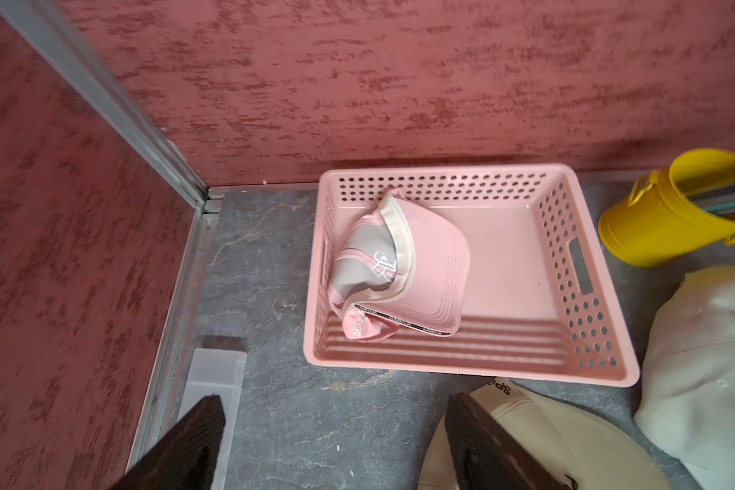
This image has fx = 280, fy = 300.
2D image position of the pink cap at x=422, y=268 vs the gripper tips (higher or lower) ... higher
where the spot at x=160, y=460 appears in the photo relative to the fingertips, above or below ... below
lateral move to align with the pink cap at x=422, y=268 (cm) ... 12.6 right
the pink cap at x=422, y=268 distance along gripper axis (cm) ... 28.6
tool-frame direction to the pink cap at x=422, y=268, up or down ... down
